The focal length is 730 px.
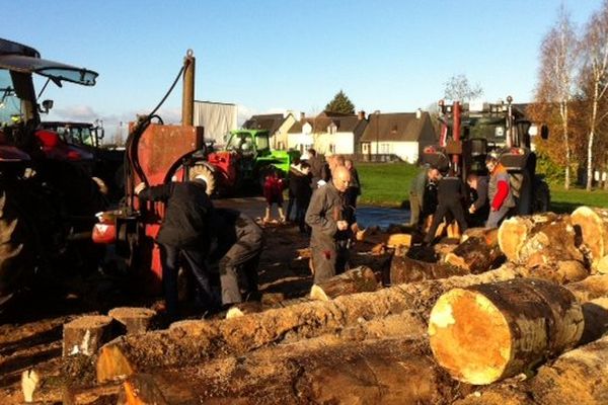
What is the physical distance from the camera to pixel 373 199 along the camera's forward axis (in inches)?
925

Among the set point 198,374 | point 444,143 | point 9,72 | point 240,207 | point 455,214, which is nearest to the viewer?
point 198,374

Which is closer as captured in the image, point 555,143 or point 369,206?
point 369,206

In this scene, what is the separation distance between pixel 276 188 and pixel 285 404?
1261 centimetres

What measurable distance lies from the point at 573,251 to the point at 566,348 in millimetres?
3795

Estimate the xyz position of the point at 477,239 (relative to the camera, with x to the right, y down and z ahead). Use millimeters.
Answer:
(2180, 464, 9203)

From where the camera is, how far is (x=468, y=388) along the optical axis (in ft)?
13.6

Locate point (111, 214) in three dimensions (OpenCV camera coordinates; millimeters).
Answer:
(-1991, 121, 7605)

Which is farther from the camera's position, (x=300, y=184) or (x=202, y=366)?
(x=300, y=184)

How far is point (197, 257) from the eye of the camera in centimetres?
732

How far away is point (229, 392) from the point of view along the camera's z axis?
3.56 m

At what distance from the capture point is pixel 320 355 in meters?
4.04

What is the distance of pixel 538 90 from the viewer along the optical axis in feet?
133

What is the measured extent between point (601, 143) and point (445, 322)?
39.2m

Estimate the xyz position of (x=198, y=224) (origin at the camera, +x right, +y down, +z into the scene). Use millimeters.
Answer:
(-1036, 213, 7176)

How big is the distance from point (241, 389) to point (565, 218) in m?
5.94

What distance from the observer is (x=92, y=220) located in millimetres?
7840

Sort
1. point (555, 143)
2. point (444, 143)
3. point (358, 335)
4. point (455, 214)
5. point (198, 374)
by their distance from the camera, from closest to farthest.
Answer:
1. point (198, 374)
2. point (358, 335)
3. point (455, 214)
4. point (444, 143)
5. point (555, 143)

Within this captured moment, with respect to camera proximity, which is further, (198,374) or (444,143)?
(444,143)

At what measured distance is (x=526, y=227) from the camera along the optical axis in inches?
346

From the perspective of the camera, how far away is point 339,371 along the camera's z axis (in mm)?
3881

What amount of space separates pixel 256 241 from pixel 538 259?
9.94 ft

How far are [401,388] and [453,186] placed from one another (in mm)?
7647
